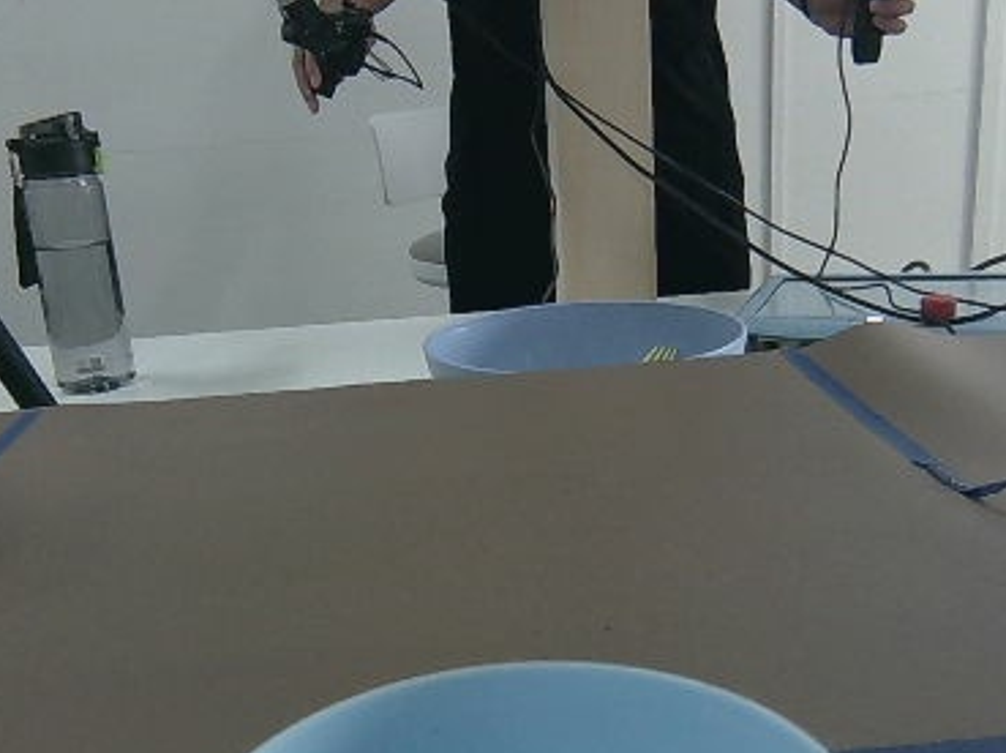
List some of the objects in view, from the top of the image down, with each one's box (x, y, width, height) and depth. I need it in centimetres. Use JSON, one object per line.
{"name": "clear water bottle", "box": [5, 112, 129, 281], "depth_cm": 106.8}
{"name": "light blue bowl", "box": [425, 300, 322, 79], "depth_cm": 84.7}

